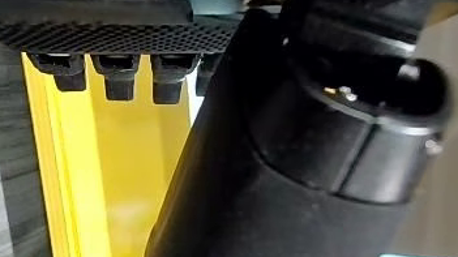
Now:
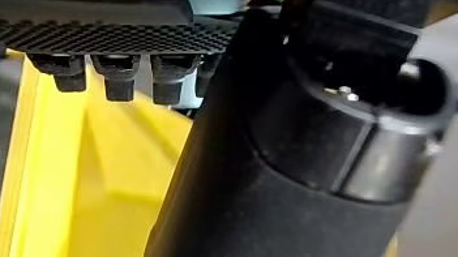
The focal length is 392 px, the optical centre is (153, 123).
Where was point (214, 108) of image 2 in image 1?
on the gripper
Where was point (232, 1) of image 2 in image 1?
on the gripper
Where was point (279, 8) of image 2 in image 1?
on the gripper
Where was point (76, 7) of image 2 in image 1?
on the gripper
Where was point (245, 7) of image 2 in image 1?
on the gripper
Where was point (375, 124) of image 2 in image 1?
on the gripper
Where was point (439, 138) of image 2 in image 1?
on the gripper
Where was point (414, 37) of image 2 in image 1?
on the gripper
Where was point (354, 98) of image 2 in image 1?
on the gripper
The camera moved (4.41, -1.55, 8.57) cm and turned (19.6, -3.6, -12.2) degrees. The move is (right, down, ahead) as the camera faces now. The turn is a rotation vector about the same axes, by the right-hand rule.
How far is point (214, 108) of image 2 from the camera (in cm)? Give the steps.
In image 1: it moves with the camera, so can't triangulate
Depth by eye ≈ 6.5 cm
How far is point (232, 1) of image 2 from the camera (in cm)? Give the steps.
In image 1: it moves with the camera, so can't triangulate
Depth by eye ≈ 6.1 cm
